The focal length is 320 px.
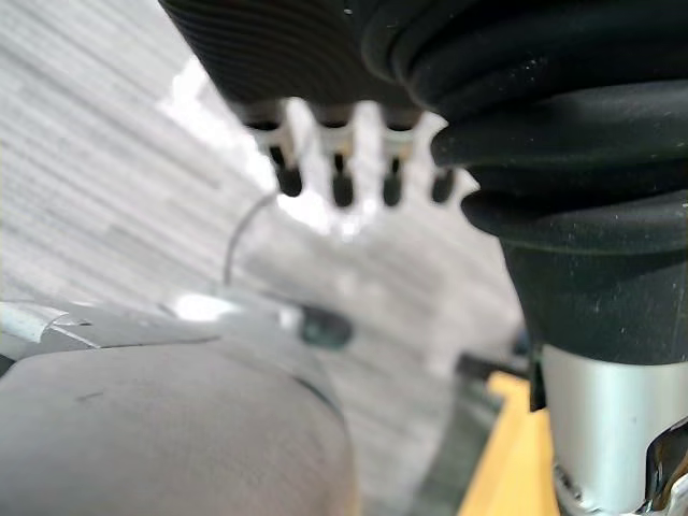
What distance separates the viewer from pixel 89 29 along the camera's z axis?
0.542 m

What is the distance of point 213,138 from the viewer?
0.583m

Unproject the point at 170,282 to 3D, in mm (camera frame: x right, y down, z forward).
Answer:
(-310, 24, 541)

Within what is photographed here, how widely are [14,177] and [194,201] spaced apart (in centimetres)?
25.6

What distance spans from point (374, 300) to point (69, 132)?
58.7cm

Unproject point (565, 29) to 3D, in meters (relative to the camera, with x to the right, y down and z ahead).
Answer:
(0.030, -0.035, 0.047)

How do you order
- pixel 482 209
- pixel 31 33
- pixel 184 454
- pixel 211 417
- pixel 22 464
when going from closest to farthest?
pixel 482 209 → pixel 22 464 → pixel 184 454 → pixel 211 417 → pixel 31 33

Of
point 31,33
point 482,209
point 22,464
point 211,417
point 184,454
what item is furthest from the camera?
point 31,33

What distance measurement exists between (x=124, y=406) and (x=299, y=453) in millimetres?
93

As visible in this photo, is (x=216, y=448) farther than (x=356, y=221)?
No

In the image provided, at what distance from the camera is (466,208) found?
0.079 metres

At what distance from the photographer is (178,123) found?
0.569 m

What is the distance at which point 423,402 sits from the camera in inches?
25.59

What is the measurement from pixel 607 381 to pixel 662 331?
0.024 m

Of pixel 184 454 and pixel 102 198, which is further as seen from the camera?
pixel 102 198

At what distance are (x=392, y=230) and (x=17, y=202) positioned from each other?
61.7cm

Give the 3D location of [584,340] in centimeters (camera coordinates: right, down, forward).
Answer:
(6.1, 1.9, 8.7)

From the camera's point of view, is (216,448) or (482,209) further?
(216,448)

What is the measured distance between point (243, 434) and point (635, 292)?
0.551 ft

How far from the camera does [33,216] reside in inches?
19.23

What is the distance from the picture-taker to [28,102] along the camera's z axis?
19.97 inches

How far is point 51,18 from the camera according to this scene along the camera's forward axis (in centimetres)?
52.6

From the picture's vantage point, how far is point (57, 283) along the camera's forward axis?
48.9 centimetres
